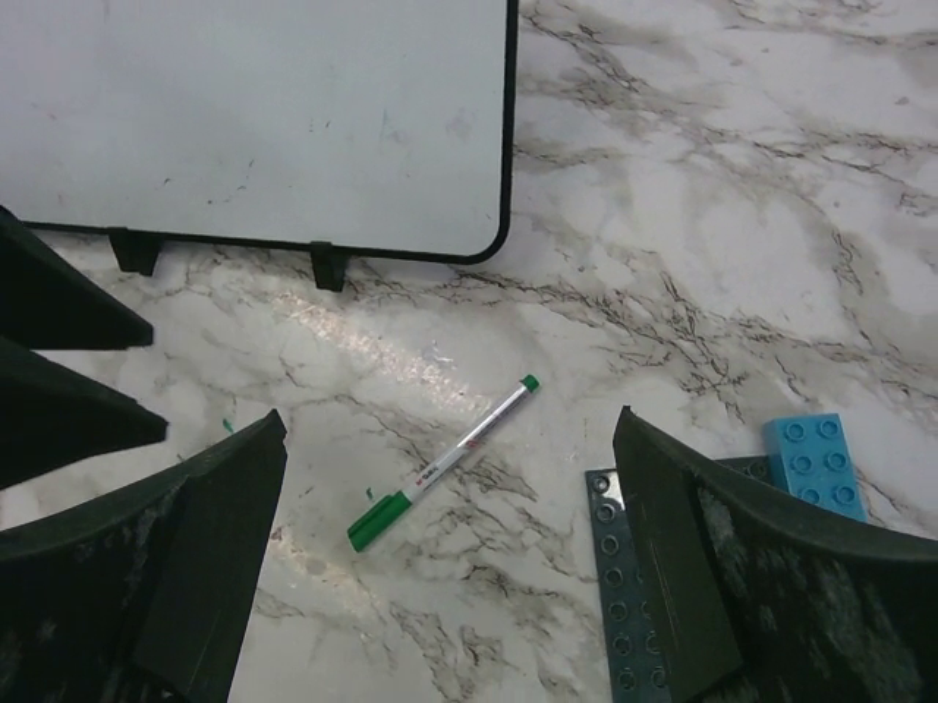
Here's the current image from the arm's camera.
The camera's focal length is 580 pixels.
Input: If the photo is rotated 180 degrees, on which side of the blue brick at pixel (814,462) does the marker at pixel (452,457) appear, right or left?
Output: right
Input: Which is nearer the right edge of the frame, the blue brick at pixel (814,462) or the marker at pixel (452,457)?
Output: the blue brick
